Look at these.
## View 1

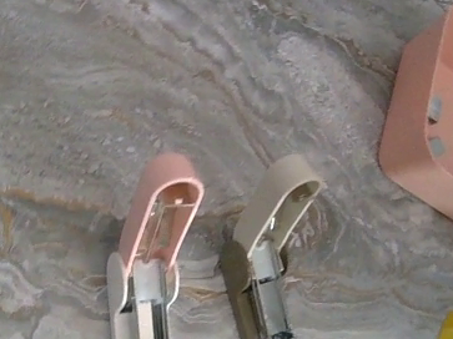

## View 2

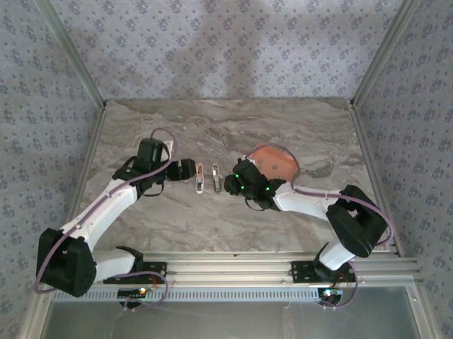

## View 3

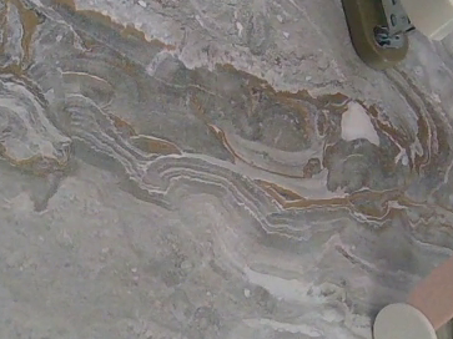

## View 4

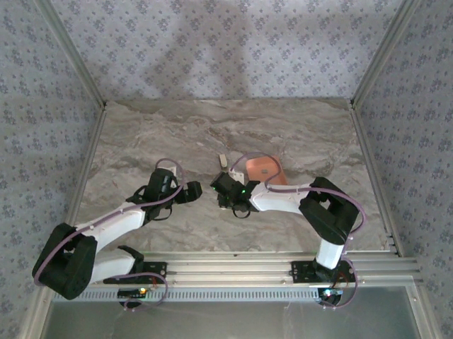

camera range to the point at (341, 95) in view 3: 8.2 inches
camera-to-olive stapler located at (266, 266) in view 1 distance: 9.9 inches
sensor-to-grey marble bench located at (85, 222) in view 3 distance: 5.5 inches
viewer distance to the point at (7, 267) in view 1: 8.2 inches
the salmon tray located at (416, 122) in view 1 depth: 12.2 inches
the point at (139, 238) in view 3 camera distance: 5.8 inches
